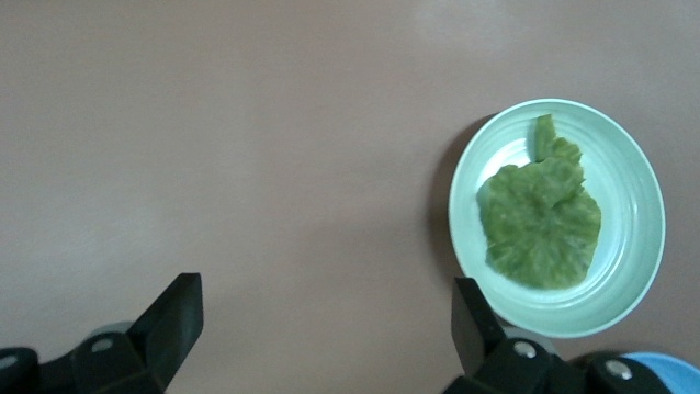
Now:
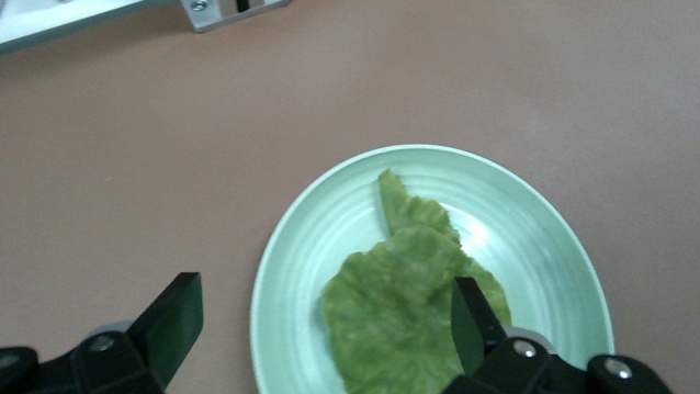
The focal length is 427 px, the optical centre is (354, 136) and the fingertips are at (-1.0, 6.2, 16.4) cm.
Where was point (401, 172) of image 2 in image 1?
[553, 117]
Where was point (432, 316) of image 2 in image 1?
[552, 216]
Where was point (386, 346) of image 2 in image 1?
[521, 226]
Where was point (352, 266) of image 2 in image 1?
[507, 172]
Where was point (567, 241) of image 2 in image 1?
[653, 193]
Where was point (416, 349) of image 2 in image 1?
[536, 233]
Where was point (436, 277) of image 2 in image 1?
[563, 194]
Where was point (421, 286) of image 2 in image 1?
[553, 197]
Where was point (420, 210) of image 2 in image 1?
[563, 148]
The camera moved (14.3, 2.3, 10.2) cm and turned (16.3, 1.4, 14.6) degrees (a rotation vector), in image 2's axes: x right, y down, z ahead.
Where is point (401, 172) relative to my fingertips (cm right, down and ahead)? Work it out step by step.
Match in image 1: (553, 117)
Lens distortion: small
Corrected for the turn = (553, 117) rotated by (-16.3, -1.4, -14.6) degrees = (547, 189)
Parallax in x = 547 − 401 = 146 px
Pixels from centre = 547 − 354 = 193 px
Depth = (focal length × move right − pixels from centre × move ahead) ÷ parallax = (427 × 14.3 − 193 × 10.2) ÷ 146 = (6106.1 − 1968.6) ÷ 146 = 4137.5 ÷ 146 = 28.3 cm
Right of the camera = (x − centre x) × depth ÷ focal length = (401 − 354) × 28.3 ÷ 427 = 3.1 cm
Down from the camera = (y − centre y) × depth ÷ focal length = (172 − 136) × 28.3 ÷ 427 = 2.4 cm
From the fingertips = (right, down, depth) − fingertips = (3.1, 2.4, 28.3) − (-1.0, 6.2, 16.4) = (4.1, -3.8, 11.9) cm
Is that point where the fingertips would close? no
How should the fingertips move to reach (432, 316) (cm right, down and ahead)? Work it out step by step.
Match in image 1: (552, 216)
Lens distortion: small
Corrected for the turn = (552, 216) rotated by (-16.3, -1.4, -14.6) degrees = (586, 291)
Parallax in x = 586 − 432 = 154 px
Pixels from centre = 586 − 354 = 232 px
Depth = (focal length × move right − pixels from centre × move ahead) ÷ parallax = (427 × 14.3 − 232 × 10.2) ÷ 154 = (6106.1 − 2366.4) ÷ 154 = 3739.7 ÷ 154 = 24.3 cm
Right of the camera = (x − centre x) × depth ÷ focal length = (432 − 354) × 24.3 ÷ 427 = 4.4 cm
Down from the camera = (y − centre y) × depth ÷ focal length = (316 − 136) × 24.3 ÷ 427 = 10.2 cm
From the fingertips = (right, down, depth) − fingertips = (4.4, 10.2, 24.3) − (-1.0, 6.2, 16.4) = (5.4, 4.0, 7.9) cm
Is that point where the fingertips would close? no
